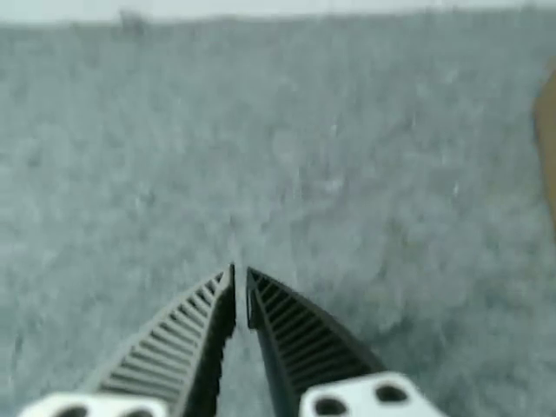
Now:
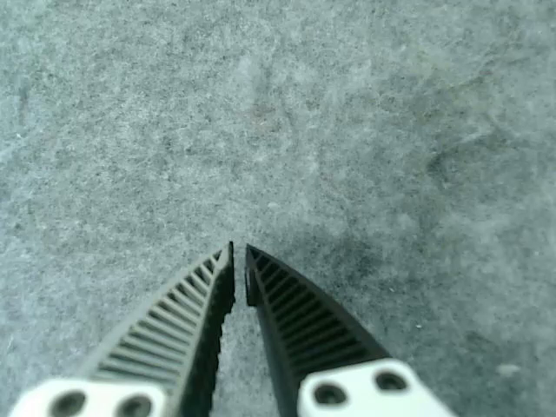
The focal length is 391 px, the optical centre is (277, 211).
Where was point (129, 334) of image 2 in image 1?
on the gripper
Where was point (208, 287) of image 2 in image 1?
on the gripper
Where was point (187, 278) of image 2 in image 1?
on the gripper
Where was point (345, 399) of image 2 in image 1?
on the gripper
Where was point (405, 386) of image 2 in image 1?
on the gripper
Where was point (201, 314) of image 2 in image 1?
on the gripper
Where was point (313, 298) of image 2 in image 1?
on the gripper
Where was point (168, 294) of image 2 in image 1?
on the gripper
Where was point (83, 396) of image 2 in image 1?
on the gripper
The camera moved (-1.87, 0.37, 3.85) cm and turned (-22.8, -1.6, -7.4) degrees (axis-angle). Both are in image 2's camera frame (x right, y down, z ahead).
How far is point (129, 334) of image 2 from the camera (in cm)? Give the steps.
Same point in image 1: it moves with the camera, so can't triangulate
Depth ≈ 9.4 cm
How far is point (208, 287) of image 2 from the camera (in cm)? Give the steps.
Same point in image 1: it moves with the camera, so can't triangulate
Depth ≈ 11.1 cm
